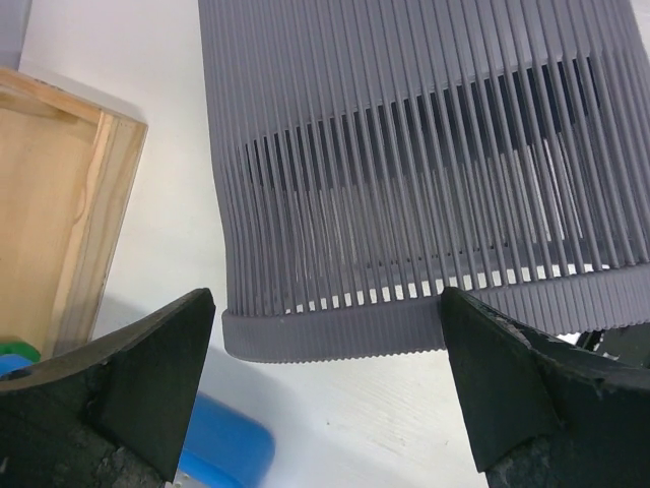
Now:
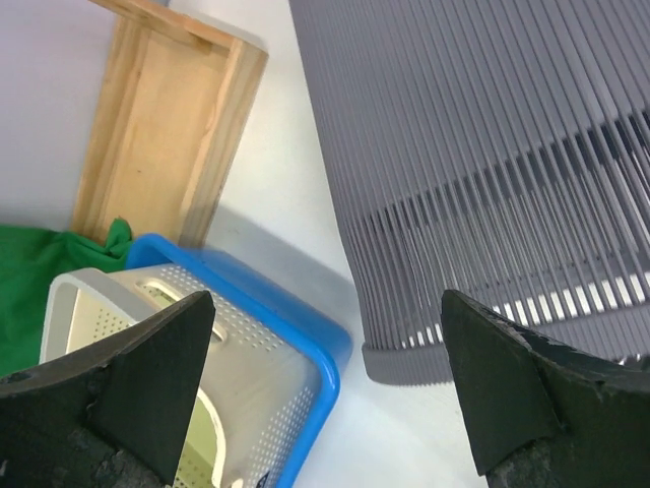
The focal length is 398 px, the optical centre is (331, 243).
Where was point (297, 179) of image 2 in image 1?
[193, 263]
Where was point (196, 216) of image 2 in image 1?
[75, 315]
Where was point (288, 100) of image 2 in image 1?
[175, 175]
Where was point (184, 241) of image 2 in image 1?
[62, 346]
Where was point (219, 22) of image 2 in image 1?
[86, 87]
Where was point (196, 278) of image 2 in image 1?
hidden
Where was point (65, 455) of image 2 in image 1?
on the gripper
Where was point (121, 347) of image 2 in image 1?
on the gripper
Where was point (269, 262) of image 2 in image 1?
hidden
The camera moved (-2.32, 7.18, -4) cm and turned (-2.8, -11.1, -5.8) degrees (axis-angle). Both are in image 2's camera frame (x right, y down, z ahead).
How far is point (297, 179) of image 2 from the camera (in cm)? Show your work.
Match in image 1: (193, 263)
Lens distortion: small
With the camera's turn undone = (193, 263) rotated by (2.8, 11.1, 5.8) degrees = (275, 233)
Disparity in y = 233 - 179 = 54 px
Pixels from centre = 233 - 243 = -10 px
Depth = (focal length * move down - pixels from centre * move ahead) / disparity = (398 * 7.18 - (-10) * (-4)) / 54 = (2857.64 - 40) / 54 = 2817.64 / 54 = 52.2 cm
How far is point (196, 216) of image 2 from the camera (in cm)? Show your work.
Match in image 1: (75, 315)
Lens distortion: small
With the camera's turn undone = (75, 315) rotated by (2.8, 11.1, 5.8) degrees = (170, 269)
Disparity in y = 269 - 216 = 53 px
Pixels from centre = 269 - 243 = 26 px
Depth = (focal length * move down - pixels from centre * move ahead) / disparity = (398 * 7.18 - 26 * (-4)) / 53 = (2857.64 - (-104)) / 53 = 2961.64 / 53 = 55.9 cm
